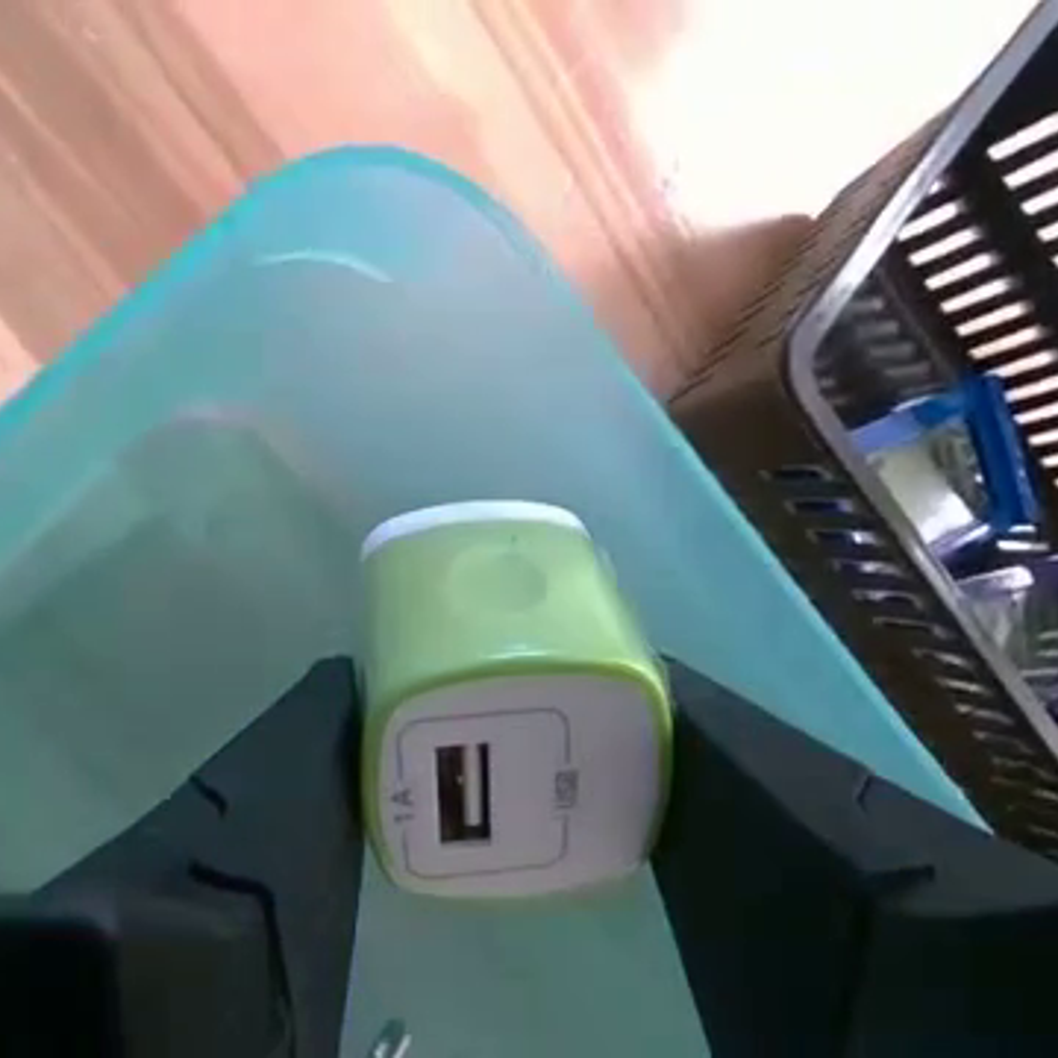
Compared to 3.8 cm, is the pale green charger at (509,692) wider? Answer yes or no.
No
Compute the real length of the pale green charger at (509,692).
4.1 cm
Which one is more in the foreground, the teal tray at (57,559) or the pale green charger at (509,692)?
The pale green charger
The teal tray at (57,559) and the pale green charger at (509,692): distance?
8.0 cm
